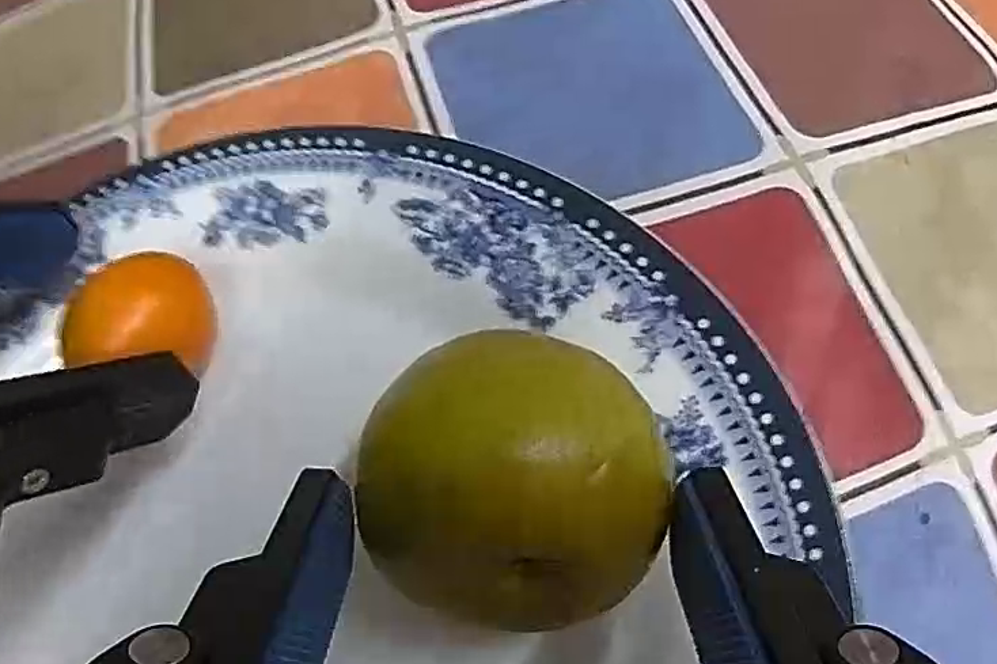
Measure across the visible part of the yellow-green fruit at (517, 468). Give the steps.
Physical size ~ 4.4 cm
Endpoints: (473, 621), (556, 338)
Apparent size = sqrt((556 - 473)**2 + (621 - 338)**2) = 295 px
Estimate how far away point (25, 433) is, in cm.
10.9
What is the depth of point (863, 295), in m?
0.170
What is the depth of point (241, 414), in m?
0.163
